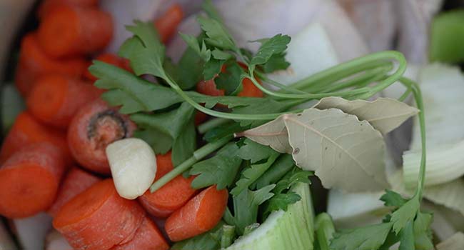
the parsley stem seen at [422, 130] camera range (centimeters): 35.5
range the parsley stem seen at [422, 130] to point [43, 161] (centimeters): 16.8
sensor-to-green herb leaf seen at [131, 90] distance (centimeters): 35.6
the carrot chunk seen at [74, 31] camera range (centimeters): 41.5
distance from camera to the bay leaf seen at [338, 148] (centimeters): 34.7
